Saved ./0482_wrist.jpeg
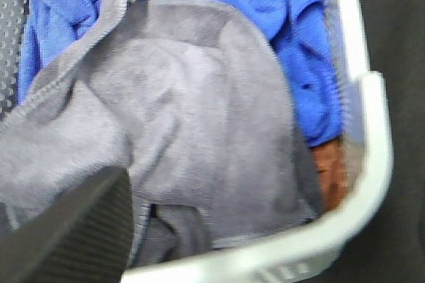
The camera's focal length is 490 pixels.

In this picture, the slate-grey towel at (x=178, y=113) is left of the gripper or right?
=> Easy: left.
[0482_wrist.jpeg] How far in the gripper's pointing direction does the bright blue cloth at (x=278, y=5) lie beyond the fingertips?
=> Something like 29.1cm.
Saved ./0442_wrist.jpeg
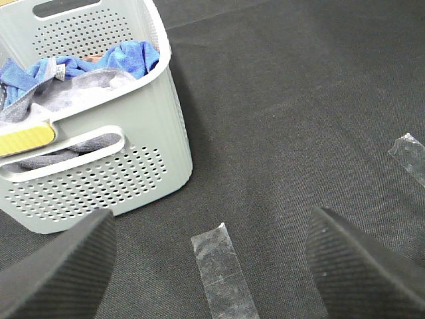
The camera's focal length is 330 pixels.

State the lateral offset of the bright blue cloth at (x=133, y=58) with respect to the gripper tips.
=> I'd say 11.6cm to the left.
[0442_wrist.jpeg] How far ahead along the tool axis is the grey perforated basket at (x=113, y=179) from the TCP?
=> 23.6cm from the fingertips.
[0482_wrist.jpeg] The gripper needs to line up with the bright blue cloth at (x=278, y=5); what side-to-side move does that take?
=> Roughly 0.6cm to the right for the bright blue cloth at (x=278, y=5).
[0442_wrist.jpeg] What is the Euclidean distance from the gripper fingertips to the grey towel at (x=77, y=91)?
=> Around 41.2cm to the grey towel at (x=77, y=91).
